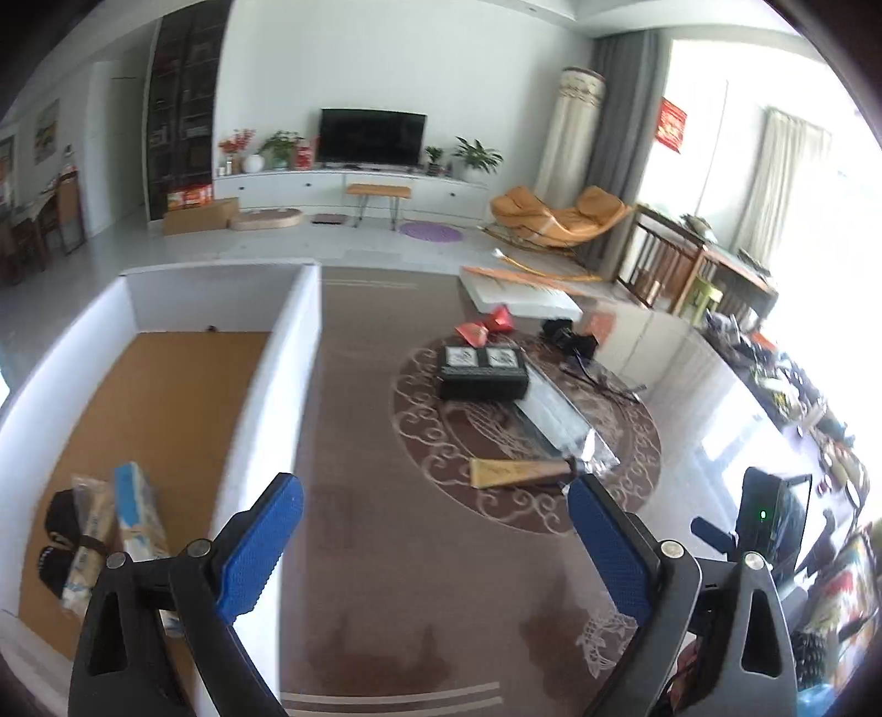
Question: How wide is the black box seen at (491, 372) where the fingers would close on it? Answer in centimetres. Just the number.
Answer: 5.9

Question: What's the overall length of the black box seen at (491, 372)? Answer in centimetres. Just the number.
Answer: 9.7

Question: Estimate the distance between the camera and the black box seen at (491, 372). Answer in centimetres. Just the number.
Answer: 35.6

